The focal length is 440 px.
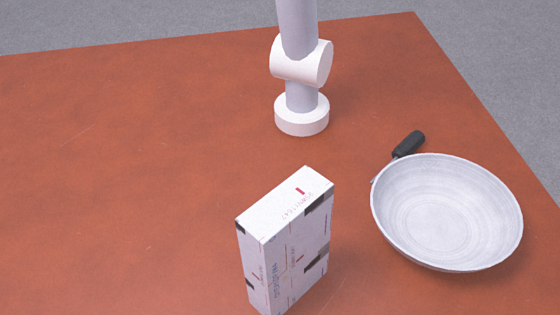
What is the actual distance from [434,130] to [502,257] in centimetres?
26.3

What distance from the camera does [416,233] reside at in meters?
0.564

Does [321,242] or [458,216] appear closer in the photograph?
[321,242]

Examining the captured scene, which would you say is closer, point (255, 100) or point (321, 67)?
point (321, 67)

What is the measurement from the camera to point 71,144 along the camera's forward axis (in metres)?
0.706

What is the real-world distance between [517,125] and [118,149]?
142.5 cm

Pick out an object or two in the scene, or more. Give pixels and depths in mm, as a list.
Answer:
- box (286, 241): 405 mm
- screwdriver (406, 147): 645 mm
- bowl (446, 213): 584 mm

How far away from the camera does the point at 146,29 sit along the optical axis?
7.033ft

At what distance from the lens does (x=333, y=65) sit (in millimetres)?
832

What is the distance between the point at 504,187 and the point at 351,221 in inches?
7.68

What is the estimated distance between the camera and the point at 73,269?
54.9 centimetres

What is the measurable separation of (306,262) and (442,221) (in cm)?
21.4

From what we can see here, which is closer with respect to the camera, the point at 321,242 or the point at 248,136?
the point at 321,242

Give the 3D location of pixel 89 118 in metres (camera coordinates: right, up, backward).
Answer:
(-0.322, 0.065, -0.749)

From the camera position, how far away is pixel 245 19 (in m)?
2.175

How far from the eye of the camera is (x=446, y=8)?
2.185 metres

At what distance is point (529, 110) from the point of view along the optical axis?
1.641 metres

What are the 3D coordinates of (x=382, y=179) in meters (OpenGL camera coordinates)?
(0.134, -0.029, -0.581)
